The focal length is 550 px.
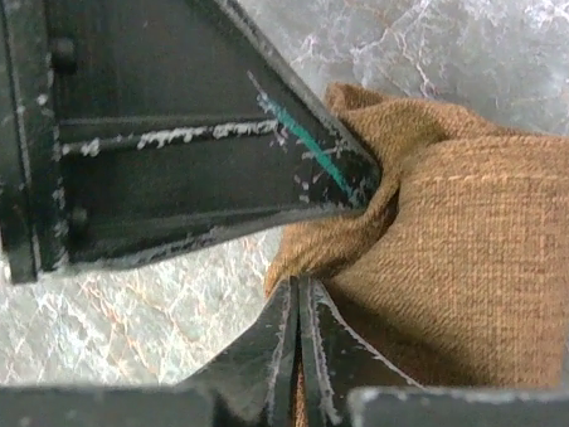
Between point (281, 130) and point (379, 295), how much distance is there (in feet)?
0.14

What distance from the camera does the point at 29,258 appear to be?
92 mm

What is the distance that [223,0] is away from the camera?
10.1cm

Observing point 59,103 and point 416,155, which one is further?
point 416,155

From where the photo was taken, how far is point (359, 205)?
0.14 metres

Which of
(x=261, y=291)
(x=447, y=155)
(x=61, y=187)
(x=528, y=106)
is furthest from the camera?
(x=261, y=291)

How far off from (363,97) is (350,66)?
0.059 feet

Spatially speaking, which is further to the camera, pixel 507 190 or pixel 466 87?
pixel 466 87

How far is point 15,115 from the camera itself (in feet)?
0.28

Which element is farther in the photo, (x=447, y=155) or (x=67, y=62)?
(x=447, y=155)

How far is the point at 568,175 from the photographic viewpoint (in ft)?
0.35

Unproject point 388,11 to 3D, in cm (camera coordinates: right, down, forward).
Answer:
(3.1, -5.9, 16.1)

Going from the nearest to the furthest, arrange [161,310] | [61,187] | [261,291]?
[61,187] < [261,291] < [161,310]

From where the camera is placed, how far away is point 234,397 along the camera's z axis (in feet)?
0.24

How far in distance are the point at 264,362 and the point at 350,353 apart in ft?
0.05

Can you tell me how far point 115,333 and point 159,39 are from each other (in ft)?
0.44

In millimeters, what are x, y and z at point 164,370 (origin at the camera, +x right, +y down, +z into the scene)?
(-42, 55, 191)

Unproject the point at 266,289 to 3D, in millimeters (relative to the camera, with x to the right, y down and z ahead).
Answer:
(-5, 23, 164)

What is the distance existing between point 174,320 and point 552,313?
0.411 feet

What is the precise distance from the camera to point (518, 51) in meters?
0.14

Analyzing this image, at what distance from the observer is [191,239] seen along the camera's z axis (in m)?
0.11

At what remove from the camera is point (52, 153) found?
3.46 inches
